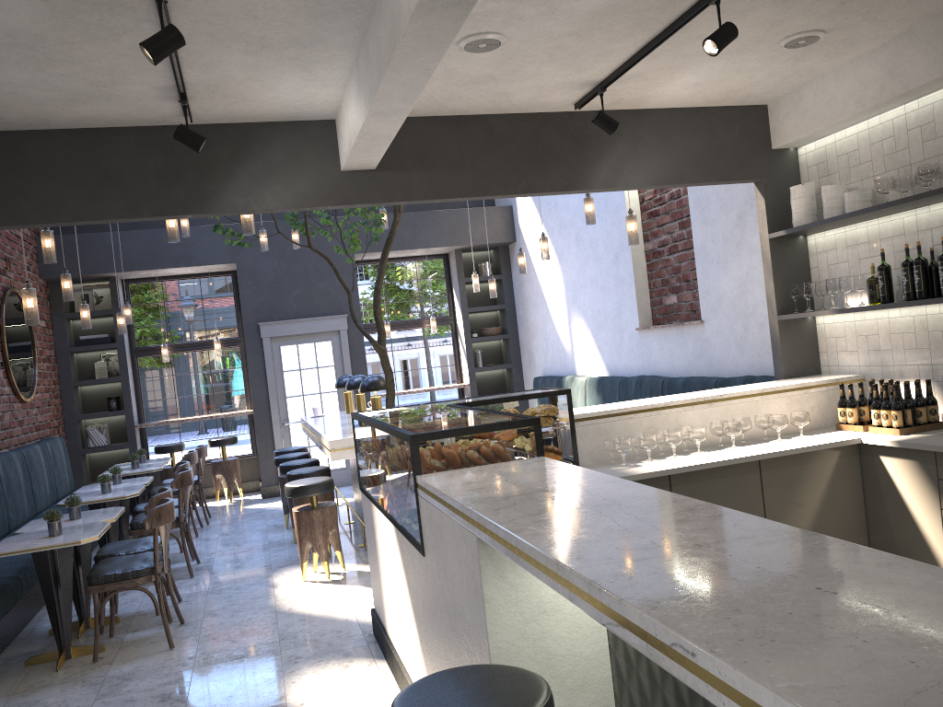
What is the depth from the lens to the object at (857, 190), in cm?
491.3
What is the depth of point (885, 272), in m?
4.694
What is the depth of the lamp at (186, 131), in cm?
405.5
